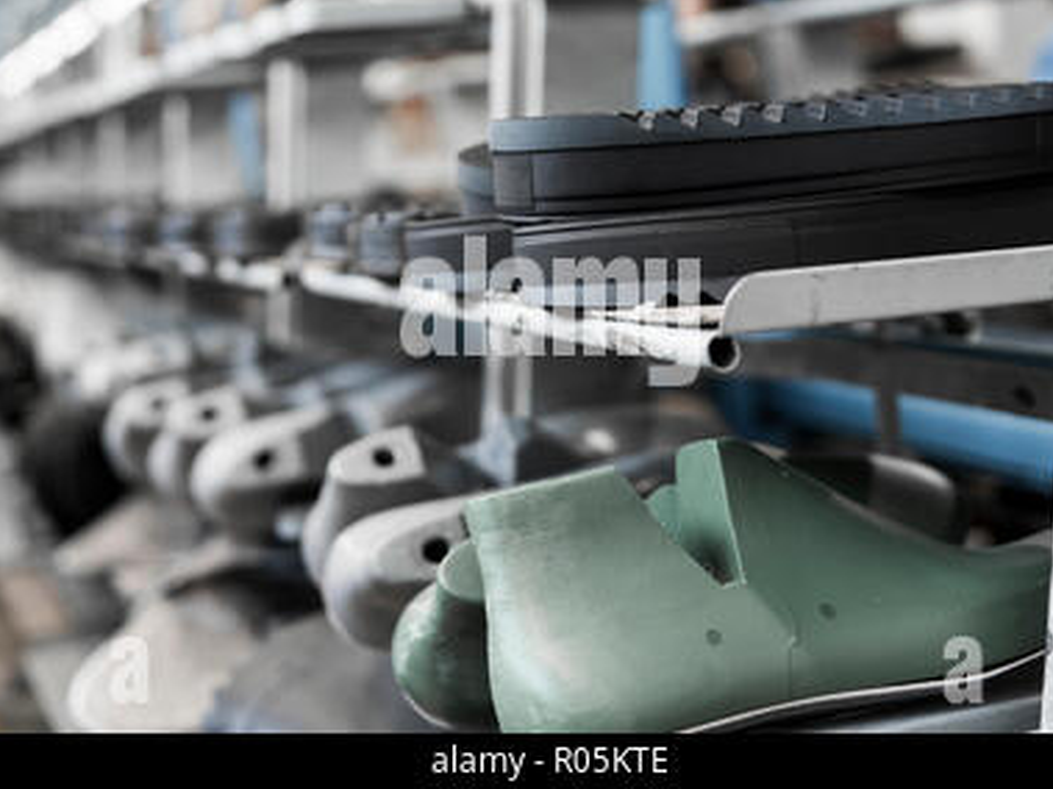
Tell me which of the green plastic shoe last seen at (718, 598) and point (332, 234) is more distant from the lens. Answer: point (332, 234)
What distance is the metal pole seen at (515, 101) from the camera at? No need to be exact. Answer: 1.20 m
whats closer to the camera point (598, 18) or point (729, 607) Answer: point (729, 607)
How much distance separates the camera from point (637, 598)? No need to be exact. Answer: 0.86 m
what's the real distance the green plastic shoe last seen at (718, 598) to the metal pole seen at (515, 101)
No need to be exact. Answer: 0.42 m
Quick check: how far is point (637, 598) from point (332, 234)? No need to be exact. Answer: 0.45 m
